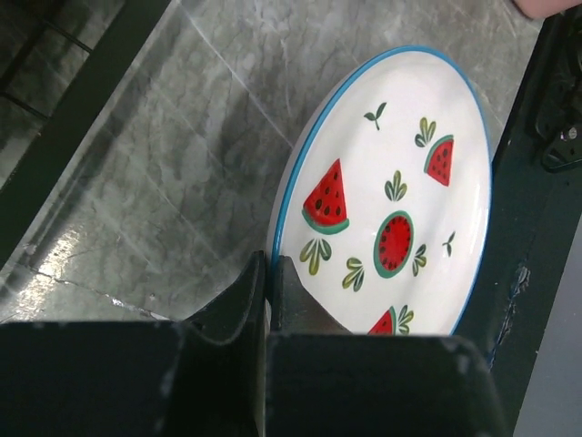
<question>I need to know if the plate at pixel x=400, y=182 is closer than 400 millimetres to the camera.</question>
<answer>yes</answer>
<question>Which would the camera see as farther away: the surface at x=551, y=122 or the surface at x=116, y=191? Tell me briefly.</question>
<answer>The more distant is the surface at x=551, y=122.</answer>
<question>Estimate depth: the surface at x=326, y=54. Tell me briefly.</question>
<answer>I'd estimate 227 millimetres.</answer>
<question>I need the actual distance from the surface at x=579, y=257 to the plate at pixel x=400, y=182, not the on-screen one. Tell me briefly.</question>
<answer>That's roughly 250 millimetres.</answer>
